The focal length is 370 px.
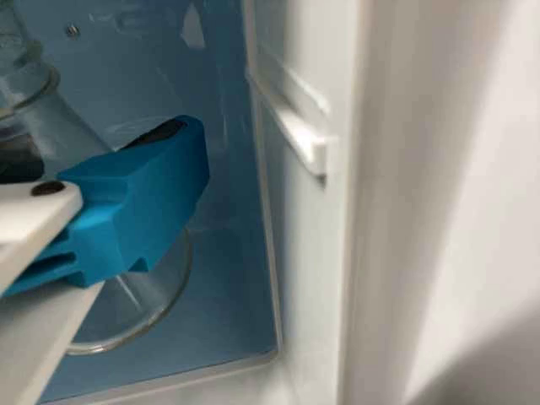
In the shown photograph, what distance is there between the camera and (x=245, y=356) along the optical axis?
0.20 metres

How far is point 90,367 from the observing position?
19.9cm

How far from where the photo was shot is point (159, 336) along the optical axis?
206mm

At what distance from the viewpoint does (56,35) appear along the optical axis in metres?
0.21

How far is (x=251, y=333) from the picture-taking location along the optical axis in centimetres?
20.8

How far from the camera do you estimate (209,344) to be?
206 mm

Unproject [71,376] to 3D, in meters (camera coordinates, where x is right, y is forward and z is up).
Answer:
(-0.104, 0.198, -0.092)

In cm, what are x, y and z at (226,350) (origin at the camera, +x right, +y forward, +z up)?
(-2.2, 20.5, -8.2)

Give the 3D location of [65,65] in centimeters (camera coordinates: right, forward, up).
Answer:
(-11.9, 21.9, 8.1)

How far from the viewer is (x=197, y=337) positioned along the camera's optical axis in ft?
0.68

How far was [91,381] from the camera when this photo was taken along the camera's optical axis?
0.653ft

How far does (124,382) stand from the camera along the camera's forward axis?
20.0 cm
